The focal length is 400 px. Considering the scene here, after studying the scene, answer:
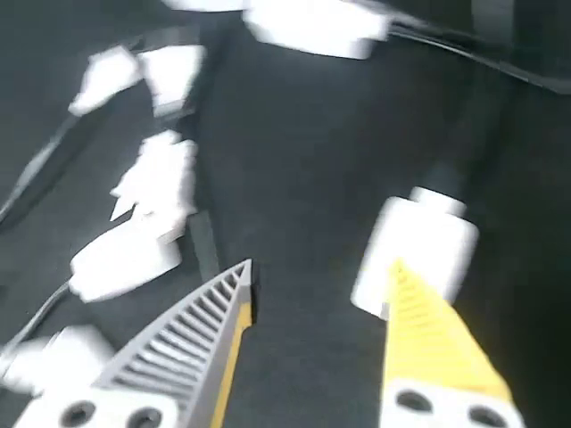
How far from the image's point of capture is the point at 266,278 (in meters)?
0.20

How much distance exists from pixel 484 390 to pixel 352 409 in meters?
0.11

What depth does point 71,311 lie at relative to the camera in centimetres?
23.3

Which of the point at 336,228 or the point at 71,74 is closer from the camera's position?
the point at 336,228

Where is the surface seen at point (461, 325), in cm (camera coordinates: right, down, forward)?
(4.3, 2.7, 9.5)

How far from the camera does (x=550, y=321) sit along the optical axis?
0.16m

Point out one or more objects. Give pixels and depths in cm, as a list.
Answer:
- white outlet socket (418, 245): 17.2 cm

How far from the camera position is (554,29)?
174mm

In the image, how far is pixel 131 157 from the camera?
0.775ft

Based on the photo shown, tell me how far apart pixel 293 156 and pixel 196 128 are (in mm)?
60

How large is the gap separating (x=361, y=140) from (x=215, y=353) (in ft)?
0.44

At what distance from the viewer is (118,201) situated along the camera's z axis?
0.23 metres

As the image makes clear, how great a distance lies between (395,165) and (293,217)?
0.05 m

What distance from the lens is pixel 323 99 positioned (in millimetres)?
203

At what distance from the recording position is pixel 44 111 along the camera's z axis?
0.27m

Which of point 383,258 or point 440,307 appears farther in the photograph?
point 383,258

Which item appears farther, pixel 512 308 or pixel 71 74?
pixel 71 74

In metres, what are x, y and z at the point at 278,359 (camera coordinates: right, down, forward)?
(0.001, 0.071, 0.190)
